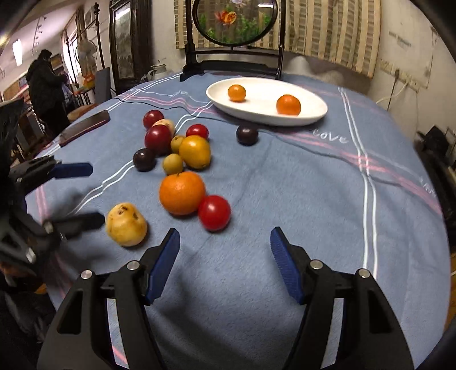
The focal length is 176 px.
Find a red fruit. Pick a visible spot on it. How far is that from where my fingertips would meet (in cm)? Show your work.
Where the fingertips would meet: pixel (227, 234), depth ≈ 12.9 cm
Red fruit: pixel (214, 212), depth ≈ 14.2 cm
Ahead = object depth - fingertip depth = 14.2 - 12.9 = 1.3 cm
Right of the fingertips ≈ -1.0 cm
Down from the fingertips ≈ -1.4 cm
Straight-line distance = sqrt(ahead^2 + right^2 + down^2) = sqrt(1.3^2 + (-1.0)^2 + (-1.4)^2) = 2.2 cm
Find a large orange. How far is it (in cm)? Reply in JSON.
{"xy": [181, 192], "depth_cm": 14.4}
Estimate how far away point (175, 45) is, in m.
1.119
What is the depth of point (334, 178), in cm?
18.7
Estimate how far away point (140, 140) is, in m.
0.261
